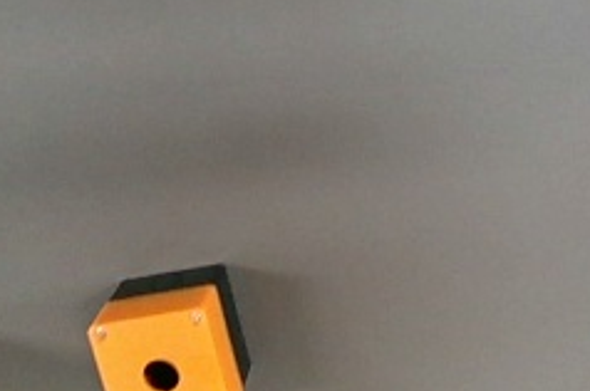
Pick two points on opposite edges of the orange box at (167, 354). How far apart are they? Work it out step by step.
Real size ~ 8.6 cm
Opposite edges: (97, 367), (241, 341)
Size in pixels = sqrt((241 - 97)**2 + (367 - 341)**2) = 146 px
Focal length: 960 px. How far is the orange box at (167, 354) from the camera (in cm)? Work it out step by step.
Depth = focal length * real size / size in pixels = 960 * 8.6 / 146 = 56.5 cm
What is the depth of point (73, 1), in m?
0.581
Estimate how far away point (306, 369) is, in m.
0.634
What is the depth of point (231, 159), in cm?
60.1
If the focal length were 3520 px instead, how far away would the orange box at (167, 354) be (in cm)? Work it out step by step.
Depth = focal length * real size / size in pixels = 3520 * 8.6 / 146 = 207.3 cm
